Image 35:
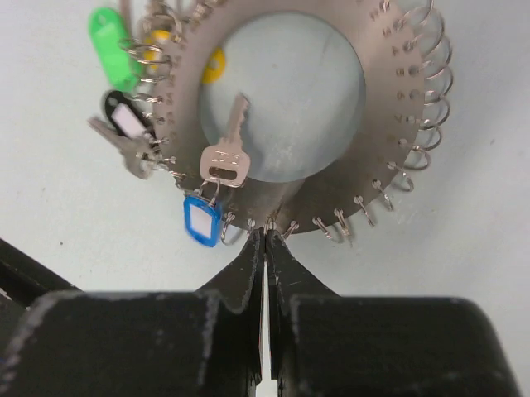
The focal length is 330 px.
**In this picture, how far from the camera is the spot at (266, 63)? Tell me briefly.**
17.8cm, roughly.

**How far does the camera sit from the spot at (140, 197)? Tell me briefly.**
Looks like 21.3cm.

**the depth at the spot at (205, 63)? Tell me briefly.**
Approximately 18.0cm.

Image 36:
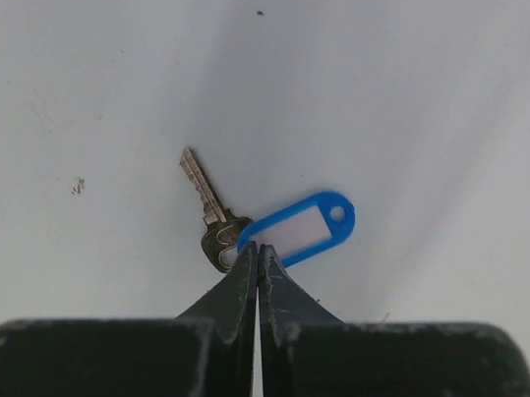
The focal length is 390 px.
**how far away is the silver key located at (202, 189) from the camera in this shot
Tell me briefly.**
15.2cm.

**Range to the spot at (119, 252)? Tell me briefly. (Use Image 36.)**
Somewhere near 16.2cm.

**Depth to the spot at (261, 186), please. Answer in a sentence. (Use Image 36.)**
That's 15.1cm.

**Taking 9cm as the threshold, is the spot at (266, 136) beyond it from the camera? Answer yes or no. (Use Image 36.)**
Yes

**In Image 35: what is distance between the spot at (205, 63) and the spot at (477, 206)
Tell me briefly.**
Around 16.7cm.

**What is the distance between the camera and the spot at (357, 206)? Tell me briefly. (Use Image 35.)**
Approximately 17.5cm.

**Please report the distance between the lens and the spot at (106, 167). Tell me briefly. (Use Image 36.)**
15.4cm.

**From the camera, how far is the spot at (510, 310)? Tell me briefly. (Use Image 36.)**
Maybe 15.4cm.

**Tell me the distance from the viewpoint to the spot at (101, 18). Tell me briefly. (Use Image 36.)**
Roughly 14.2cm.

